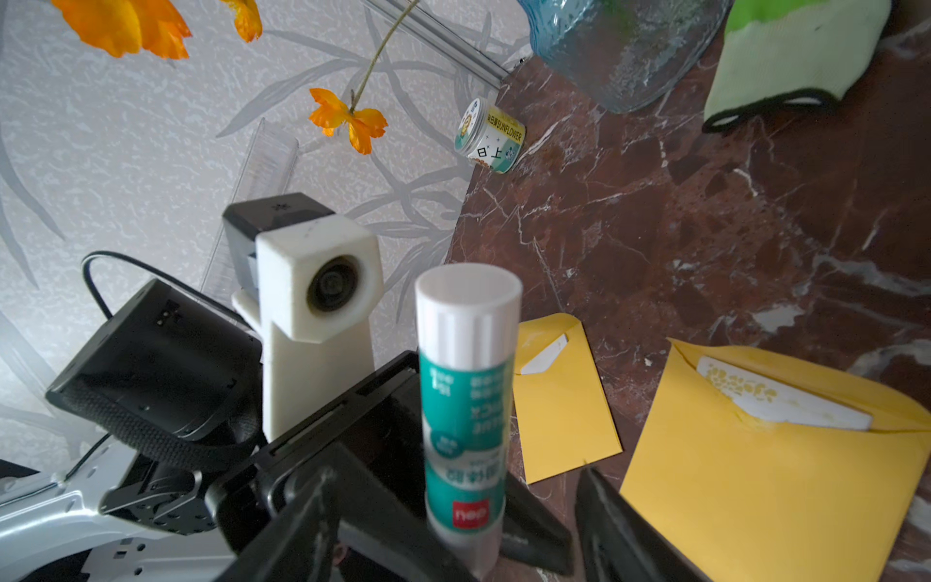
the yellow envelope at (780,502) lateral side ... right
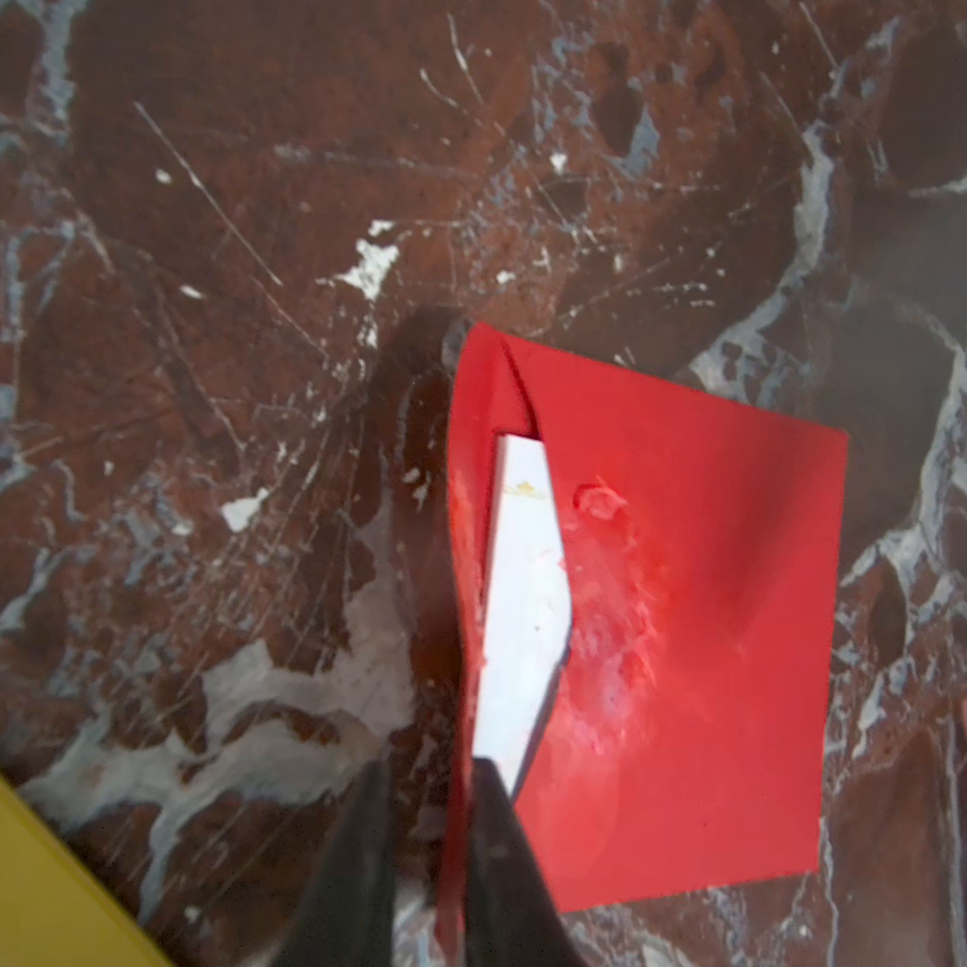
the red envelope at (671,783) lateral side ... right
